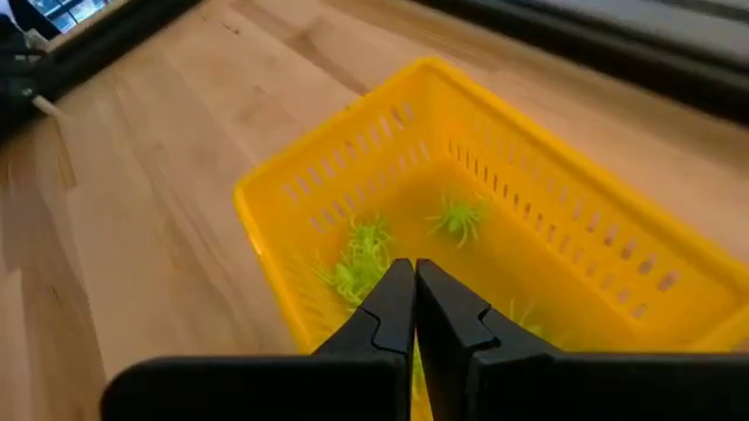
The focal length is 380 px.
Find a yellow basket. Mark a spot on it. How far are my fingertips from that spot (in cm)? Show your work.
Where the fingertips would meet: pixel (420, 276), depth ≈ 10.9 cm
Yellow basket: pixel (350, 186), depth ≈ 19.7 cm
Forward = object depth - fingertip depth = 19.7 - 10.9 = 8.8 cm
Right of the fingertips ≈ -2.7 cm
Down from the fingertips ≈ -3.1 cm
Straight-line distance = √(forward² + right² + down²) = √(8.8² + (-2.7)² + (-3.1)²) = 9.7 cm
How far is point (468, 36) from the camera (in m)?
0.270
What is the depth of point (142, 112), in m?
0.346
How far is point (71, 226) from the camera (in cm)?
28.6
